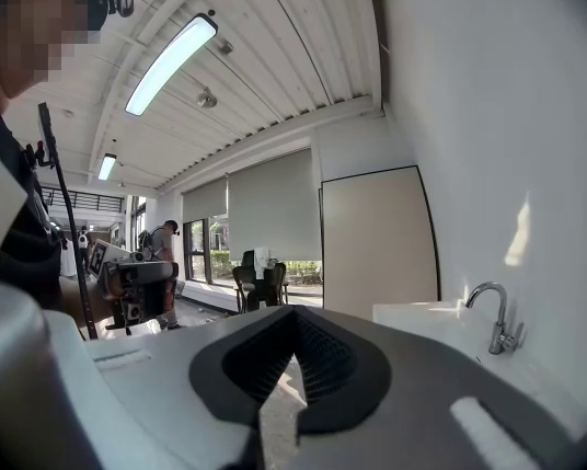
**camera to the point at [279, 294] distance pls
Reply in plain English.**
Depth: 5.7ft.

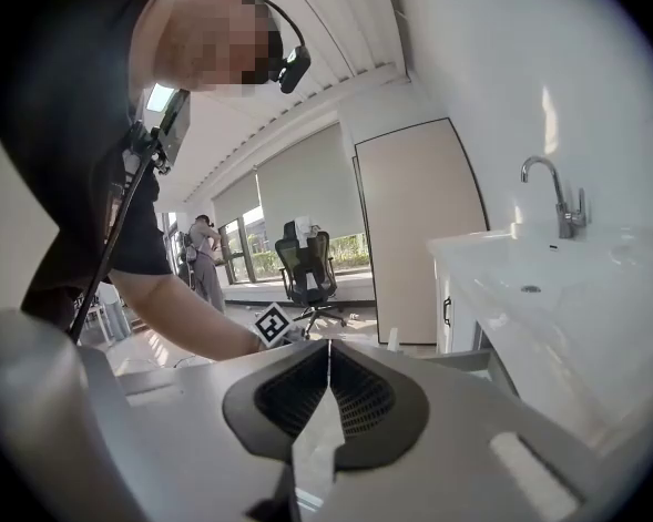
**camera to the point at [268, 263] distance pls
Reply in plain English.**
Depth: 10.3ft.

